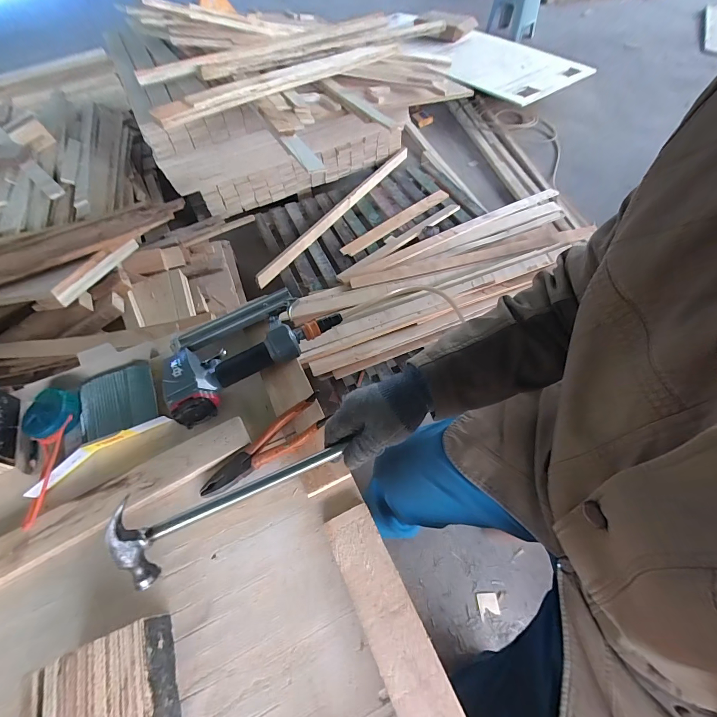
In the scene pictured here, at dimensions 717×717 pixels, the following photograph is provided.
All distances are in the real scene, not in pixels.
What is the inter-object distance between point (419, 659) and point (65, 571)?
16.44 inches

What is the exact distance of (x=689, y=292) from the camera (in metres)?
0.211

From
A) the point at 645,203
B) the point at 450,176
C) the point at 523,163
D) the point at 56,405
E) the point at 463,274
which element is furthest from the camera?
the point at 523,163

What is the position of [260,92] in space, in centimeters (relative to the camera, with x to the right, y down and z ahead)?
(-30.9, -82.8, 106.7)

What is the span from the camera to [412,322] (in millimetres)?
1103

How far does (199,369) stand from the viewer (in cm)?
48.8

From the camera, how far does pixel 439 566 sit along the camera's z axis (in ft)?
2.862

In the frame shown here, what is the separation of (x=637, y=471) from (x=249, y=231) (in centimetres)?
149.2

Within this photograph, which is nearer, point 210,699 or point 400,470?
point 210,699

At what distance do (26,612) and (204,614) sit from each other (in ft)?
0.673

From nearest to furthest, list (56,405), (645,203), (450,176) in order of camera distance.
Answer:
1. (645,203)
2. (56,405)
3. (450,176)

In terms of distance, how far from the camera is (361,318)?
1115 millimetres

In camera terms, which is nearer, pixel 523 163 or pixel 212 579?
pixel 212 579

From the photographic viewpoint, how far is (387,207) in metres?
1.566

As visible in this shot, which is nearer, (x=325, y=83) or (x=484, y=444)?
(x=484, y=444)

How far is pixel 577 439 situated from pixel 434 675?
0.879 feet

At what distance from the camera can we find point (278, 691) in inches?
13.14

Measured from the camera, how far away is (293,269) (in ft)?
4.364

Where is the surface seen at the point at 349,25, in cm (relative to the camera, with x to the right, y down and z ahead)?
(-3.9, -132.3, 136.5)

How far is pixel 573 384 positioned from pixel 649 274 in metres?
0.100

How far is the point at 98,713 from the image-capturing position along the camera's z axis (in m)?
0.288

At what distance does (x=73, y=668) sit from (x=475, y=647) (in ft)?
2.659

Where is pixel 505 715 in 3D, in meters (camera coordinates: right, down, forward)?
(0.176, 0.429, 0.400)
